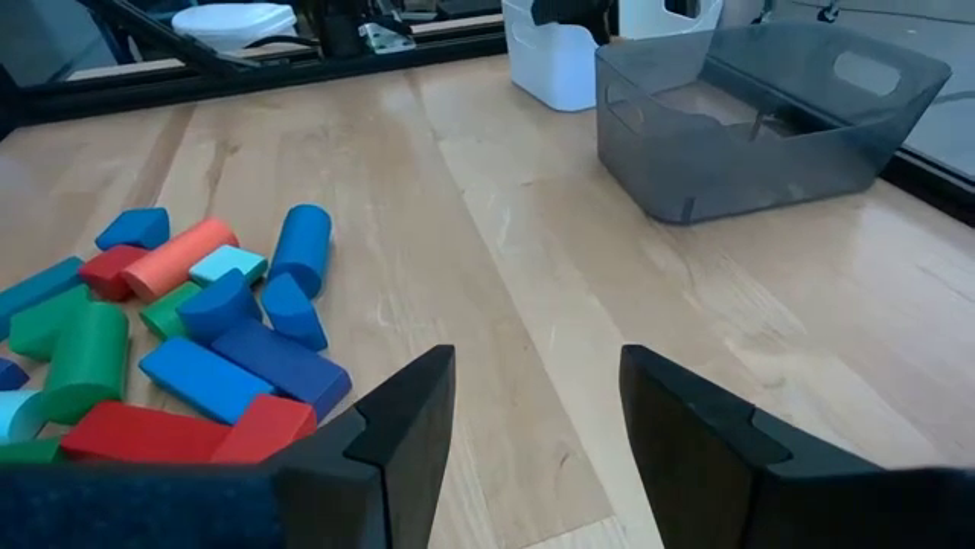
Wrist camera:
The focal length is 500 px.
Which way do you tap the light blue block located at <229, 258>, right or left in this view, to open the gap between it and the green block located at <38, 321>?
right
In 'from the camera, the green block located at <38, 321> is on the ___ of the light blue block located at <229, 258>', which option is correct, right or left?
left
